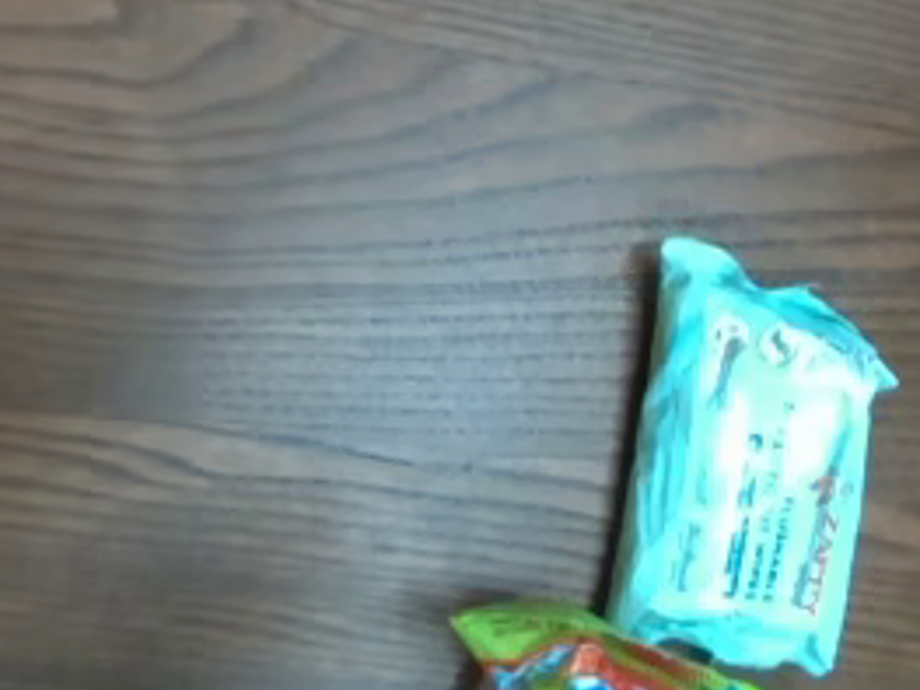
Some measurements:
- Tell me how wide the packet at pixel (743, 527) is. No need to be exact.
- ~7 cm
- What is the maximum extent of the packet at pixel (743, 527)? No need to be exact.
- ~11 cm
